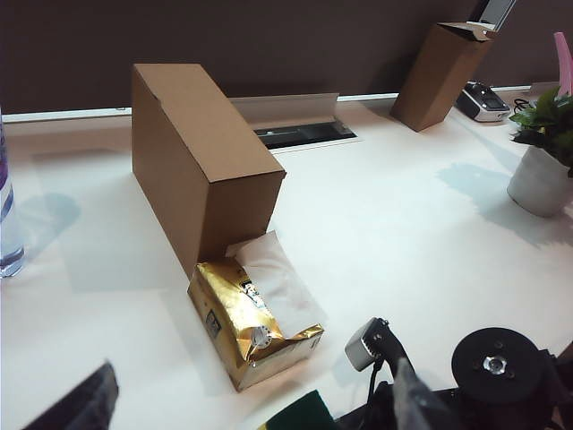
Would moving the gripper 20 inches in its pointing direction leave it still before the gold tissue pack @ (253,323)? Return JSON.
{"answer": false}
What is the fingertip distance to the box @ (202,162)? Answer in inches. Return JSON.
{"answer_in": 13.4}
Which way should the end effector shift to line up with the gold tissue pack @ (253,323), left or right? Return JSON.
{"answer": "left"}
